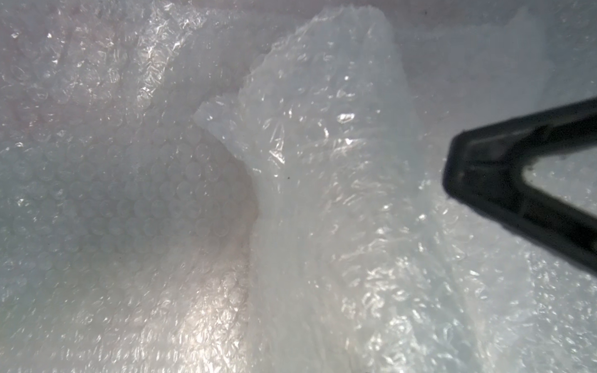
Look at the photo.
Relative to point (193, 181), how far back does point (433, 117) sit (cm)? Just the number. 2.6
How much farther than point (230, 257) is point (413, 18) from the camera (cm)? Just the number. 3.0
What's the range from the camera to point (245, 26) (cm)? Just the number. 17.6
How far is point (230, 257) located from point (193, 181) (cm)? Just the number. 4.9
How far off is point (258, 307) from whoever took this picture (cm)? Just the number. 16.4
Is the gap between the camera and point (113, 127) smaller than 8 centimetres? Nope
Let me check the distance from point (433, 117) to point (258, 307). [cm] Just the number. 15.2
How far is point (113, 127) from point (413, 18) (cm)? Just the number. 19.2
